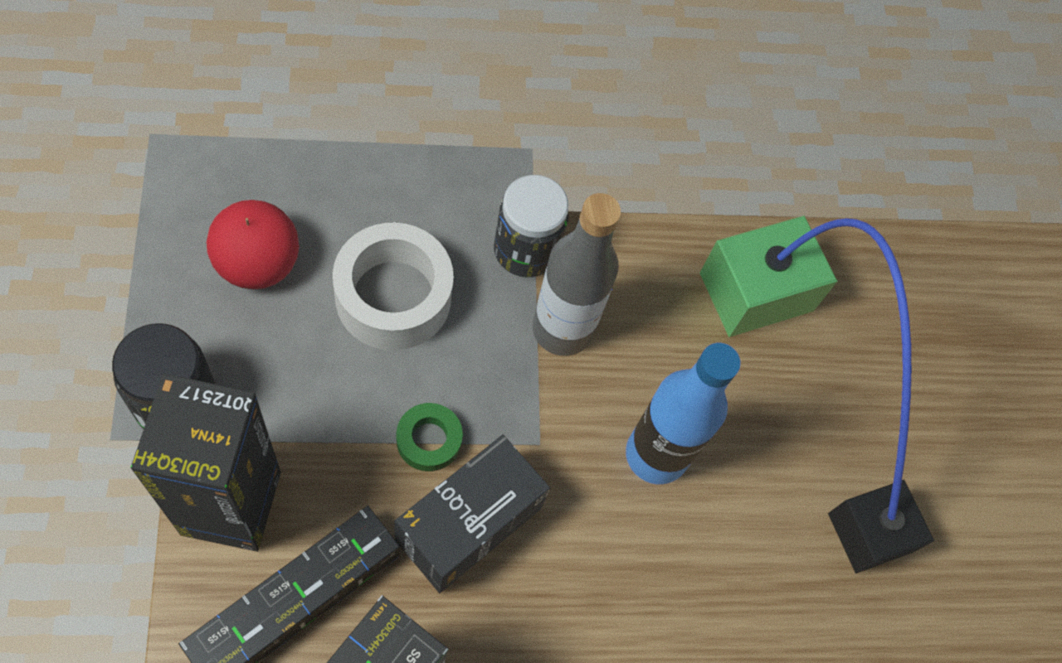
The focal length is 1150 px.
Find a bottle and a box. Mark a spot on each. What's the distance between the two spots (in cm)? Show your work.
Bottle: pixel (578, 280), depth ~ 96.2 cm
Box: pixel (470, 513), depth ~ 95.7 cm
Difference in the image plane ~ 21.4 cm
Depth difference = 96.2 - 95.7 = 0.5 cm
Distance = sqrt(difference in the image plane**2 + depth difference**2) = sqrt(21.4**2 + 0.5**2) = 21.4 cm
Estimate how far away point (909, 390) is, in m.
0.907
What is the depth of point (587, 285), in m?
0.965
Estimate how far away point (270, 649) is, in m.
0.948
